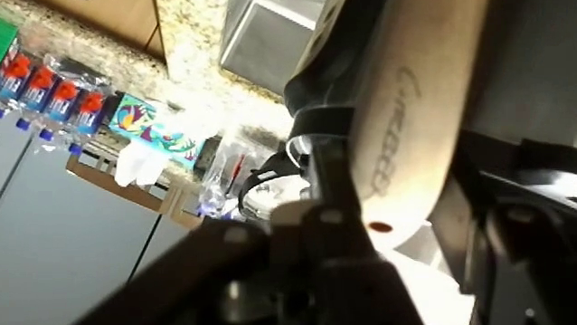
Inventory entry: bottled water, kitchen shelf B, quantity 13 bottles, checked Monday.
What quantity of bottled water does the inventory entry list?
The entry lists 13 bottles of water.
Pick the nearer of point (550, 3) and the spot located at (437, 9).
the spot located at (437, 9)
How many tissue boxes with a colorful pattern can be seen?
There is one tissue box with a colorful pattern.
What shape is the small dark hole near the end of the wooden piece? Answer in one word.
Round
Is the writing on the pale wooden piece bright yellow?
No, the writing is dark.
